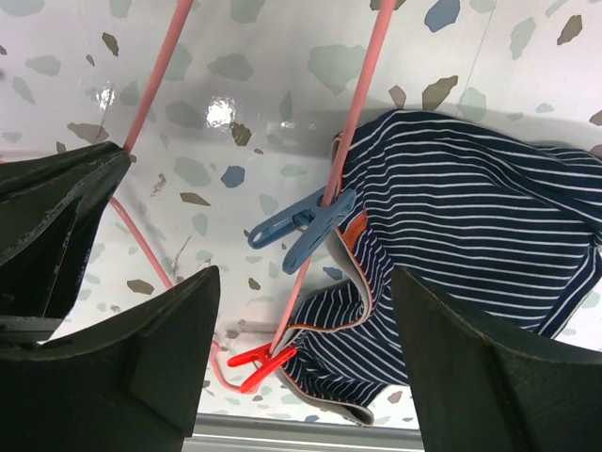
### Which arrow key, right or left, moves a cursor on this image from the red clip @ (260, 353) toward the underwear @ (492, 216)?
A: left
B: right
B

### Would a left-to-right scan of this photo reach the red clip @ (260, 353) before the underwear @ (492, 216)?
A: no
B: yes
B

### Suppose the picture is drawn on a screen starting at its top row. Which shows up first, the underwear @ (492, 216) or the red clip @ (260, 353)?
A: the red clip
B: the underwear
B

